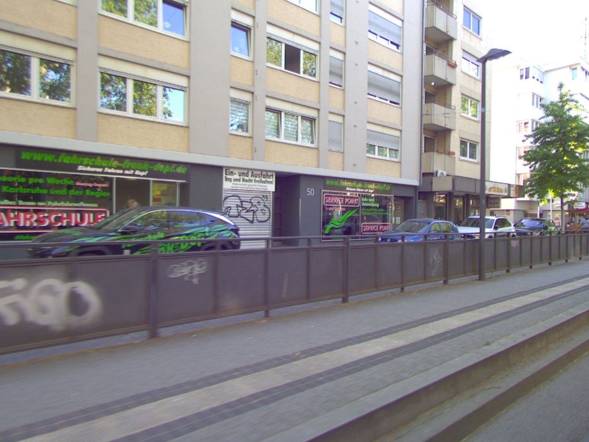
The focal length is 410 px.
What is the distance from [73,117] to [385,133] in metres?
14.5

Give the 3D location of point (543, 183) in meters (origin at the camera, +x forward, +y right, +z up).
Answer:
(27.15, 16.54, 2.41)

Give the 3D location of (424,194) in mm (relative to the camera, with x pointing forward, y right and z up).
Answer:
(24275, 7707, 1495)

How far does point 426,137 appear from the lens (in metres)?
26.4

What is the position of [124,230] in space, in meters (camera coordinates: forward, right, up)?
(8.20, -3.40, -0.18)

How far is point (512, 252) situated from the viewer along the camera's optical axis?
31.7 ft

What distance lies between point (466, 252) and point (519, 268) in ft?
8.79

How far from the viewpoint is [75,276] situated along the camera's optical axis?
143 inches

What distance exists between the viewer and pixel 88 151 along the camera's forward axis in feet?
39.2

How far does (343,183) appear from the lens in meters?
19.1

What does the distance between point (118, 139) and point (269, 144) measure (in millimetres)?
5722

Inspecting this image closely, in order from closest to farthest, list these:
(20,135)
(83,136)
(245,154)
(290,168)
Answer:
(20,135) < (83,136) < (245,154) < (290,168)

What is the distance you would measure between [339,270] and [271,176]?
35.5ft

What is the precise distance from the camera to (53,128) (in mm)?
11298

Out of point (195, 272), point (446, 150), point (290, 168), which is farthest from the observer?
point (446, 150)

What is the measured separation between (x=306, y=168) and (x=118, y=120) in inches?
300

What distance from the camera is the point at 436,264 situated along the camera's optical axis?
24.7 ft

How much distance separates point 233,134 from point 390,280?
1009cm

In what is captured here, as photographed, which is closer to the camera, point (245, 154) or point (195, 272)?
point (195, 272)

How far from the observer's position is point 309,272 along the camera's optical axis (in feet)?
17.9

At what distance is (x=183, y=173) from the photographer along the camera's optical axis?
13918mm

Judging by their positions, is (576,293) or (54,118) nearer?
(576,293)

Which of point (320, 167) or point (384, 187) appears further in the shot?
point (384, 187)
